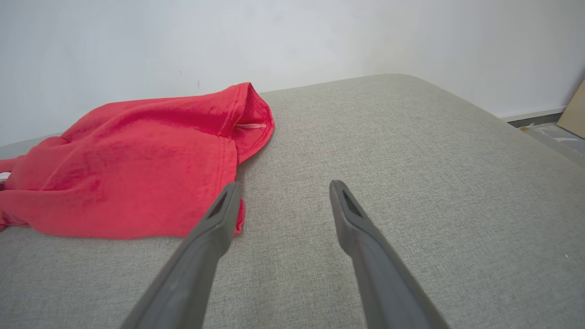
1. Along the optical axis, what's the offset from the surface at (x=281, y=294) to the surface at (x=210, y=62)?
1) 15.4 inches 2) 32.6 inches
1
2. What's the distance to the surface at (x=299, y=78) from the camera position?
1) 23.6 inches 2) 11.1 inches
1
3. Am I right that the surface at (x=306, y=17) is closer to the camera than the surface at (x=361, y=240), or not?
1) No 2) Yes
1
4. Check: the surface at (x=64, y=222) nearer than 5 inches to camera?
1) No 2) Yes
1
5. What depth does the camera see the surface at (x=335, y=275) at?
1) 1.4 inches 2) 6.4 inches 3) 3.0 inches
2
